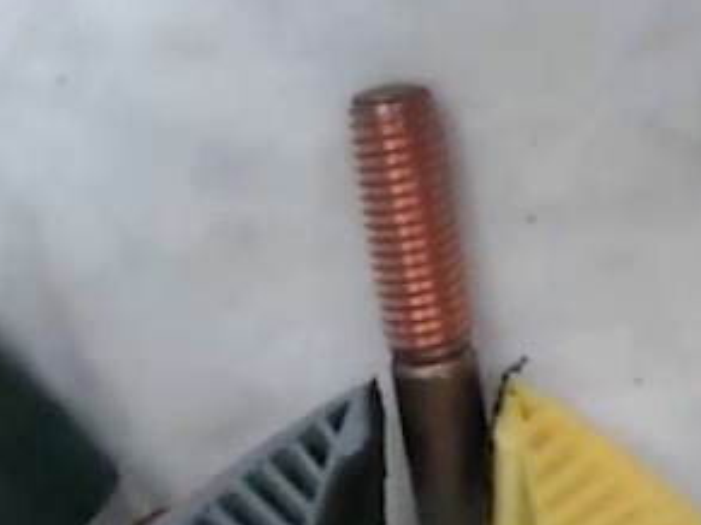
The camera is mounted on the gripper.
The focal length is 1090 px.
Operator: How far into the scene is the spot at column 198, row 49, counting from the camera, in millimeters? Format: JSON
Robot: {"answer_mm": 124}
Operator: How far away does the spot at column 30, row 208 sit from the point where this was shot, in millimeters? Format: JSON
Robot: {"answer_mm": 134}
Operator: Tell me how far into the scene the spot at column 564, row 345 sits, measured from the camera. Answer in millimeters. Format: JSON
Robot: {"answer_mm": 126}
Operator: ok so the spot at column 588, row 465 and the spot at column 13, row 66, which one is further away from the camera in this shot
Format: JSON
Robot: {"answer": "spot at column 13, row 66"}
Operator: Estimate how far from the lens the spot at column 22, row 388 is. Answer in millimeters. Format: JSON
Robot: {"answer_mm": 134}
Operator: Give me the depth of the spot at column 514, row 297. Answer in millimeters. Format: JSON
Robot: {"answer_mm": 126}
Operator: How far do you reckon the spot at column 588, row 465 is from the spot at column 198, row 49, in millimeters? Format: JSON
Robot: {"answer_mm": 63}
